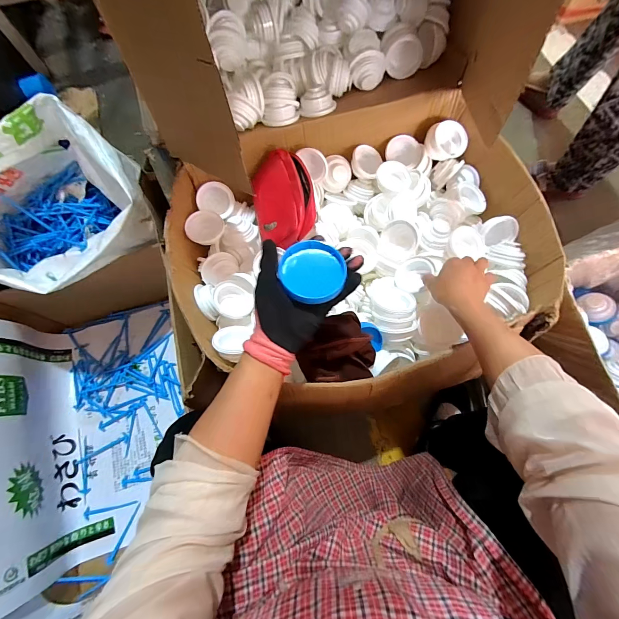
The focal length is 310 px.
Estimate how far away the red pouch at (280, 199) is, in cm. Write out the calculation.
Endpoints: (272, 150), (286, 249)
Actual span ≈ 19.6 cm
Span in the image = √((286 − 272)² + (249 − 150)²) = 100 px
Distance = focal length × actual span / span in the image = 310 × 19.6 / 100 = 60.8 cm
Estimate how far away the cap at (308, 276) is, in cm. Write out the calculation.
Endpoints: (277, 272), (347, 272)
Actual span ≈ 8.4 cm
Span in the image = 347 − 277 = 70 px
Distance = focal length × actual span / span in the image = 310 × 8.4 / 70 = 37.2 cm
